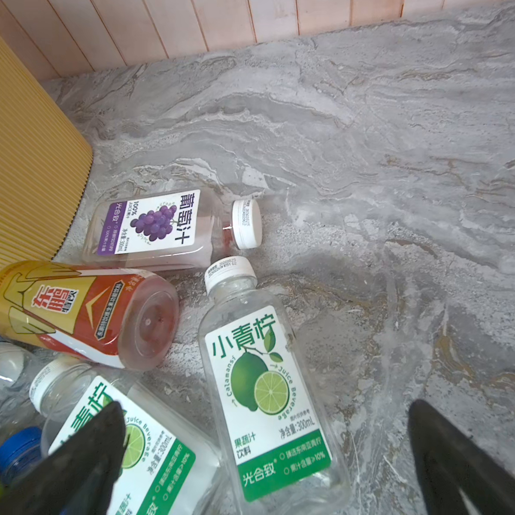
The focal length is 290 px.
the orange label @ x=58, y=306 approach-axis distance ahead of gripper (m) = 0.107
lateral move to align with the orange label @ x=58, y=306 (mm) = 145 left
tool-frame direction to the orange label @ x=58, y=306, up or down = down
